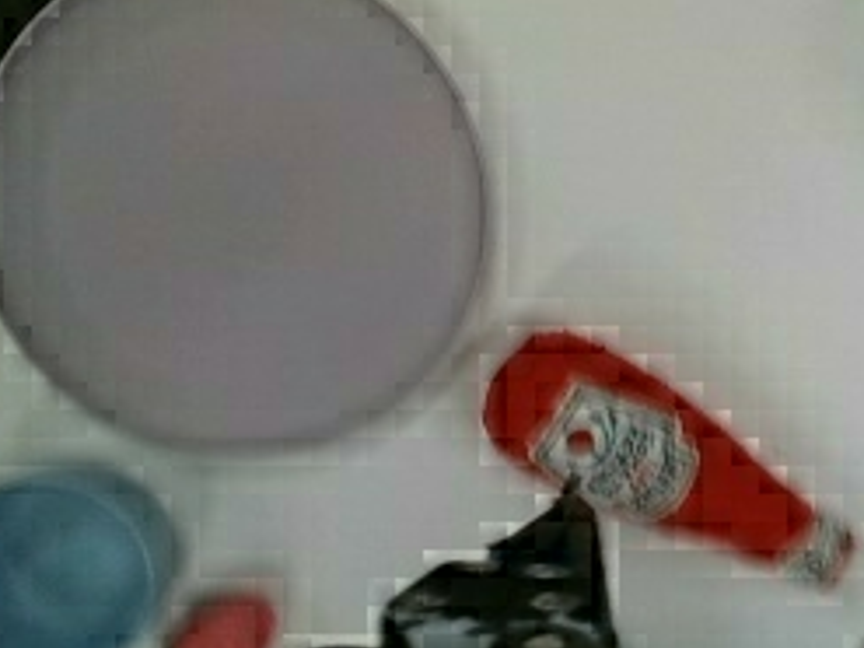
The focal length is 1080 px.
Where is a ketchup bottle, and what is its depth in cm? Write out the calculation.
Location: (589, 422)
Endpoints: (501, 372), (847, 563)
Size in the image = √((847 − 501)² + (563 − 372)²) = 395 px
Actual size ≈ 19.5 cm
Depth = focal length × actual size / size in the image = 1080 × 19.5 / 395 = 53.3 cm
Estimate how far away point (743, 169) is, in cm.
56.1
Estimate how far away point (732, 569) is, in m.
0.550
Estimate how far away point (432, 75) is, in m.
0.559
